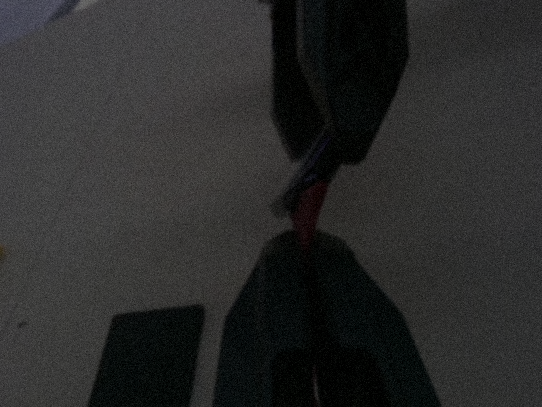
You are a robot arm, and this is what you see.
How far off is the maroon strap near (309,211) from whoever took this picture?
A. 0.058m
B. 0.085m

B.

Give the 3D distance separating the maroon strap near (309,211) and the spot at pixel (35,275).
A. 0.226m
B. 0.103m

A.

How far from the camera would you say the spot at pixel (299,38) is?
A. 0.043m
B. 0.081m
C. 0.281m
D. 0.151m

B.

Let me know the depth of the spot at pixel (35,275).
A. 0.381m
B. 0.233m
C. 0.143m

B.

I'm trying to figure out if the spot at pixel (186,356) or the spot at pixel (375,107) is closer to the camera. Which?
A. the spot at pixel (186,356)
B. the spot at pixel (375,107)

B.

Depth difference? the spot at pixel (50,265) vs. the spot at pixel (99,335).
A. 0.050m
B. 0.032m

A.

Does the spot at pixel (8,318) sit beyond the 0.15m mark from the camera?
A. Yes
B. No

A.

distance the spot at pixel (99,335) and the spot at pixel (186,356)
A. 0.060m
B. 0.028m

A.

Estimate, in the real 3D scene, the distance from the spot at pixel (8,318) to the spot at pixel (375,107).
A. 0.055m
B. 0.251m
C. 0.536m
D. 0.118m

B.

